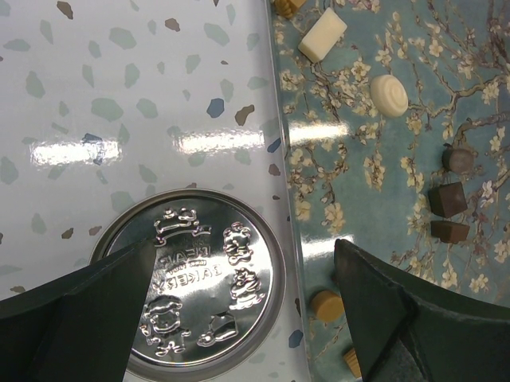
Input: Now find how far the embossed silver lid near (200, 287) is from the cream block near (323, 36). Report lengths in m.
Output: 0.209 m
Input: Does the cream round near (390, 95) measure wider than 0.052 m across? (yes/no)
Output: no
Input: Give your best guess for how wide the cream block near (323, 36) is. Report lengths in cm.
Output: 2.1 cm
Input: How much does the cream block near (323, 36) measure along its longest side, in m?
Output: 0.037 m
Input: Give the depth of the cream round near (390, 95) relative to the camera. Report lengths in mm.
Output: 253 mm
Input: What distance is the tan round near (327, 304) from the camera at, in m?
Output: 0.238 m
